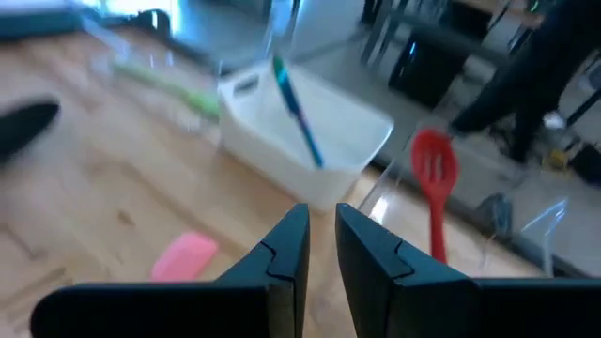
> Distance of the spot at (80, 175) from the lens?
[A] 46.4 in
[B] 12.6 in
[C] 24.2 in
B
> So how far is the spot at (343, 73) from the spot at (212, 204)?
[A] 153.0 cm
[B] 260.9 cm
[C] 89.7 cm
B
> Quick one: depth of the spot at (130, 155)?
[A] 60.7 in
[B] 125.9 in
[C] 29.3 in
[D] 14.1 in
D
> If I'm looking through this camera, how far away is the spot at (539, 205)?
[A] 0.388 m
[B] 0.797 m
A
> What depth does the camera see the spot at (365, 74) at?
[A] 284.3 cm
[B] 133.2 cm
A
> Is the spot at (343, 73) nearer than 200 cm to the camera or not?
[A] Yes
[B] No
B
